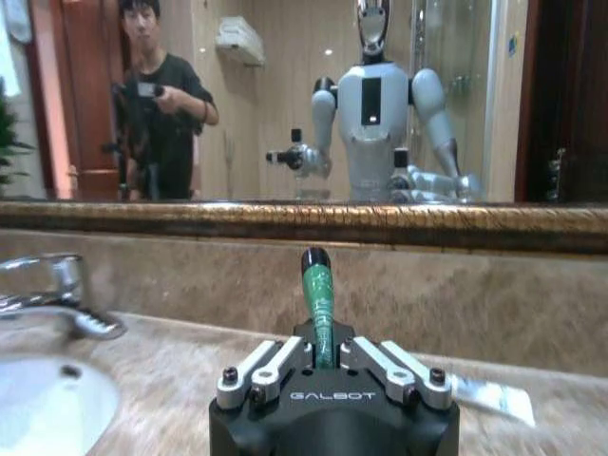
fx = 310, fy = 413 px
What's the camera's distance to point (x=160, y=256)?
It's 594 millimetres away.

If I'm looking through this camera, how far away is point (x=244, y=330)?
About 562 millimetres from the camera.

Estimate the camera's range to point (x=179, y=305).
I'd estimate 596 millimetres.

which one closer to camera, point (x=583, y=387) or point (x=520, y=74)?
The closer one is point (x=583, y=387).

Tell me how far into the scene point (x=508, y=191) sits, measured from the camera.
Close to 1580 millimetres.

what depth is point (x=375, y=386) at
About 135 millimetres from the camera.

